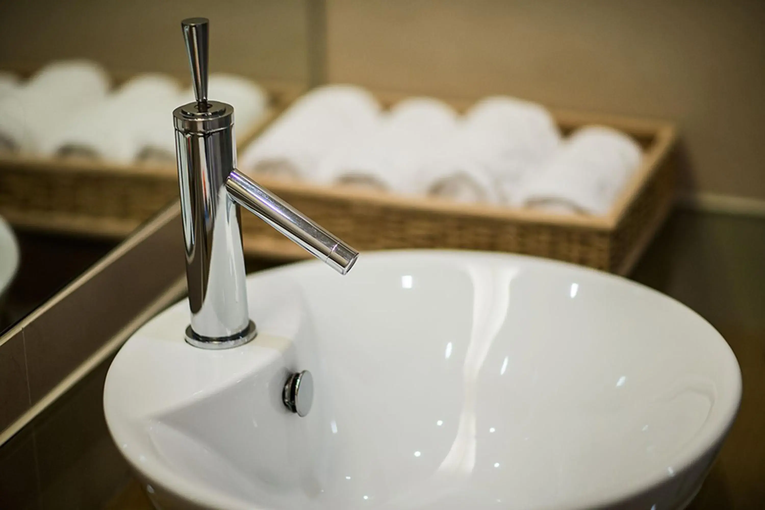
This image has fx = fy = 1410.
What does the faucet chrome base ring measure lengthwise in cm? 5.1 centimeters
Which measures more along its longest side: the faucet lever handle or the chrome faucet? the chrome faucet
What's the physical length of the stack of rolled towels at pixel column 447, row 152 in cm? 40.0 centimeters
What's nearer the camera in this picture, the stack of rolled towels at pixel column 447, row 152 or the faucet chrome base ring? the faucet chrome base ring
